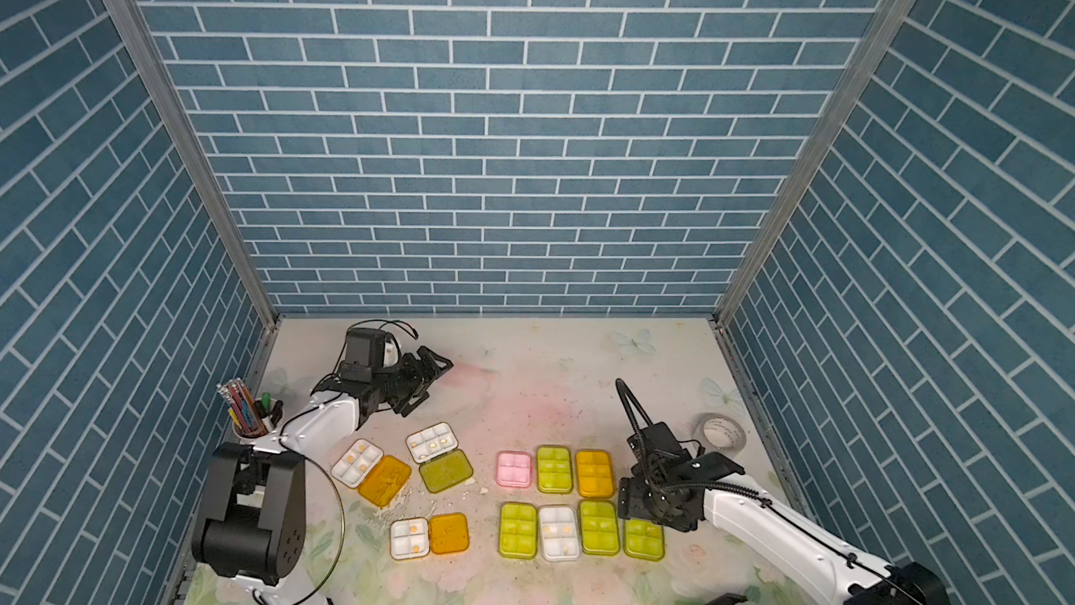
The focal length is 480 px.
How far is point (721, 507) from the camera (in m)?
0.572
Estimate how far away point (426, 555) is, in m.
0.848
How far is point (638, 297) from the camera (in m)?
1.233
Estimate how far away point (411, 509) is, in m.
0.913
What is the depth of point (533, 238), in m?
1.083
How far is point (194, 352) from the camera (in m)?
0.942
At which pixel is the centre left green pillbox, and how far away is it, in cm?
(442, 464), 97.2 cm
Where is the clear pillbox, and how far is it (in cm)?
(558, 525), 88.0 cm
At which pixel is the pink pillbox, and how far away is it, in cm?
(512, 470), 94.9 cm
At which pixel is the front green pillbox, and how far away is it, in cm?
(518, 520), 88.2 cm
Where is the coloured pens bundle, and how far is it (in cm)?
(252, 416), 89.5 cm
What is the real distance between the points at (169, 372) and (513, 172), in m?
0.757
